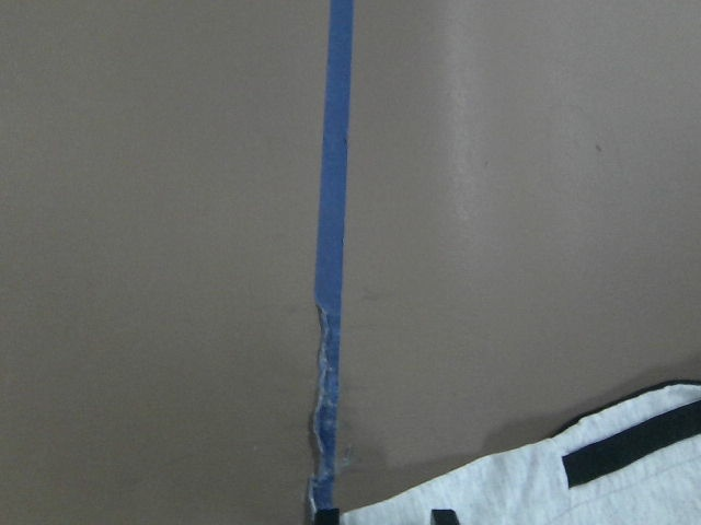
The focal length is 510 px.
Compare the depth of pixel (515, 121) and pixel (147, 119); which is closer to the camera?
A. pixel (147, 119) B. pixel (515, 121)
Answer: A
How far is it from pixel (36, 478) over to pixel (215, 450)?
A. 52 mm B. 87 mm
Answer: A
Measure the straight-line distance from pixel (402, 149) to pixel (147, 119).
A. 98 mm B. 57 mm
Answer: A
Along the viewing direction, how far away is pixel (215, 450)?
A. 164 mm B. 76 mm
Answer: A
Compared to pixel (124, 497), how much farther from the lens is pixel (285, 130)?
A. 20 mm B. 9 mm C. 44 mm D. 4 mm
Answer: C
